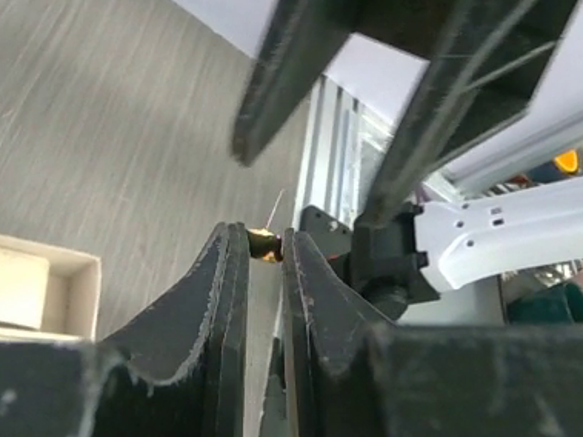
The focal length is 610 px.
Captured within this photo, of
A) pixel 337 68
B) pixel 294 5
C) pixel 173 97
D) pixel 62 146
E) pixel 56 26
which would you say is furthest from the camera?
pixel 337 68

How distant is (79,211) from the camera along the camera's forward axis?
47.6cm

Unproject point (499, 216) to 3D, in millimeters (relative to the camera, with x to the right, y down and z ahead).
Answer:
(162, -3, 477)

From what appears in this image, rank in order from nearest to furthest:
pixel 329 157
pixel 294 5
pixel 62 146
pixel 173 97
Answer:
pixel 294 5, pixel 62 146, pixel 173 97, pixel 329 157

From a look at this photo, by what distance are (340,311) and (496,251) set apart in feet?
1.340

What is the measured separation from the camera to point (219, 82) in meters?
0.642

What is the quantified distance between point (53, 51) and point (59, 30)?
0.027 m

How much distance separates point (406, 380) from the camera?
3.4 centimetres

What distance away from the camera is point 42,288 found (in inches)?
14.25

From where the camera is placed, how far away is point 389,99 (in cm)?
80.5

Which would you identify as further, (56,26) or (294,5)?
(56,26)

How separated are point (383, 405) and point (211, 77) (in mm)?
632

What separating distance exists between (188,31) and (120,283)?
0.986 ft

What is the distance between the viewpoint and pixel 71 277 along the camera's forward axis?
39.1 cm

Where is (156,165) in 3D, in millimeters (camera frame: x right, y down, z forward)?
(-123, -49, 544)

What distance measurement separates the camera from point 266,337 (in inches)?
22.11

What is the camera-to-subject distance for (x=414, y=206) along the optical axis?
51.5 centimetres

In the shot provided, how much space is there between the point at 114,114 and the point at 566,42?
509 millimetres

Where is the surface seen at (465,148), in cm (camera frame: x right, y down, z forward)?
(4.8, -2.0, 16.7)

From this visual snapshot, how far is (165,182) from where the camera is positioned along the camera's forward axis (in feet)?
1.788

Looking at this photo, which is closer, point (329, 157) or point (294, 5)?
point (294, 5)

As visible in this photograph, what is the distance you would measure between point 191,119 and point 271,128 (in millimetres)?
454

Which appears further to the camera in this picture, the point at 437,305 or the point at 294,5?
the point at 437,305
